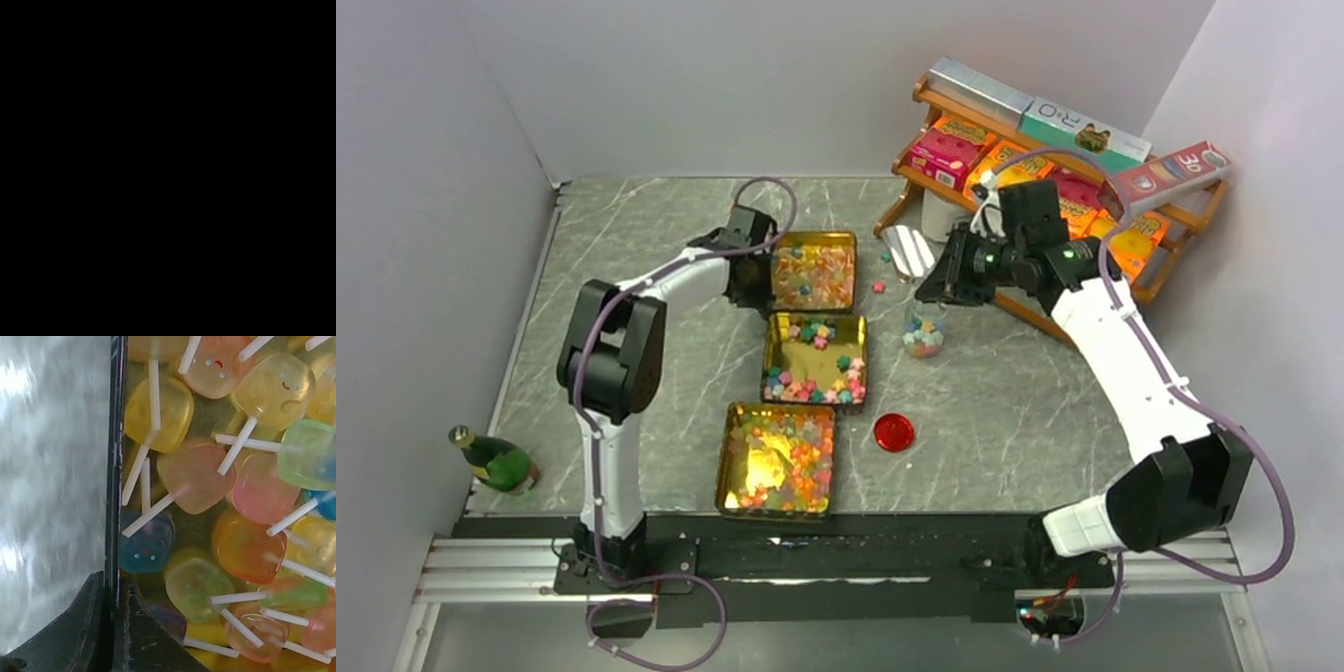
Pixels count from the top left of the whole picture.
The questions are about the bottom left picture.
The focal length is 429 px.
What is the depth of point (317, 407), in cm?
13.9
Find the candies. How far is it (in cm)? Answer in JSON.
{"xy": [316, 455], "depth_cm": 14.3}
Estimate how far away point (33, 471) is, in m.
0.148
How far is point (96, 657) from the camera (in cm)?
8.4
